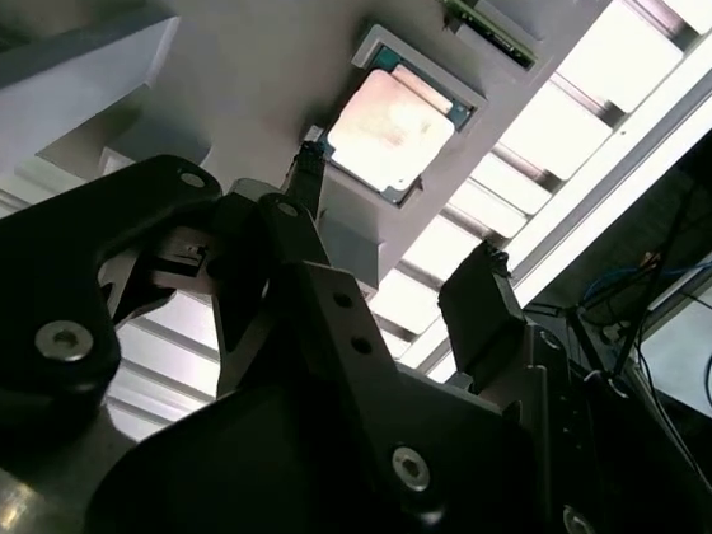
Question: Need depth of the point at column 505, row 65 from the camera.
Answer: about 18.6 centimetres

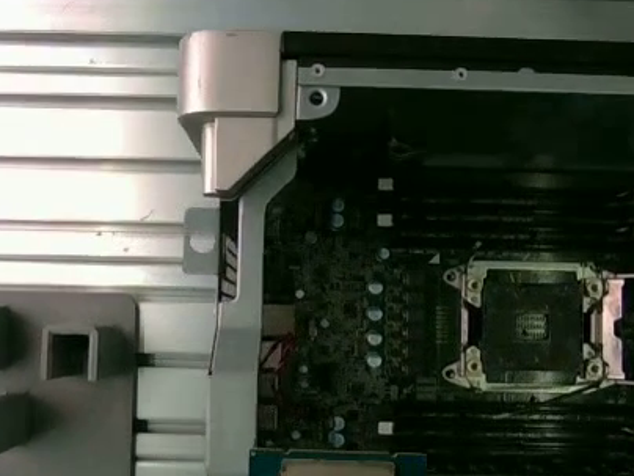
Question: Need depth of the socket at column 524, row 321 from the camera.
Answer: about 35.9 centimetres

